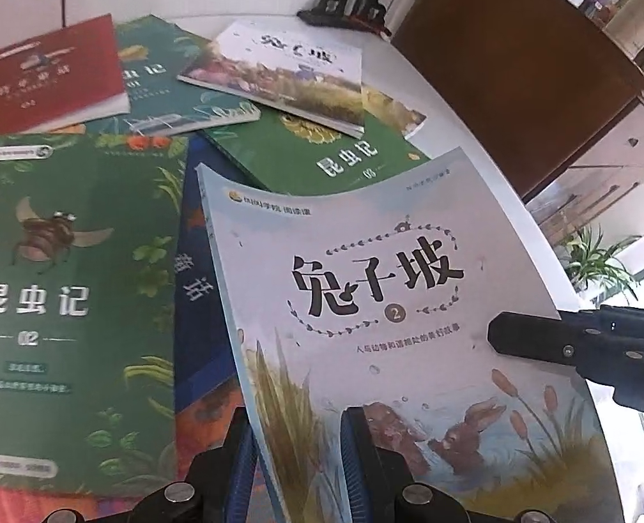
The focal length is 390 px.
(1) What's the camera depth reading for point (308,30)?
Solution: approximately 481 mm
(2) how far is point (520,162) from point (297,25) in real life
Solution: approximately 358 mm
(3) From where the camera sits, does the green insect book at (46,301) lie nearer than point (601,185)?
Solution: yes
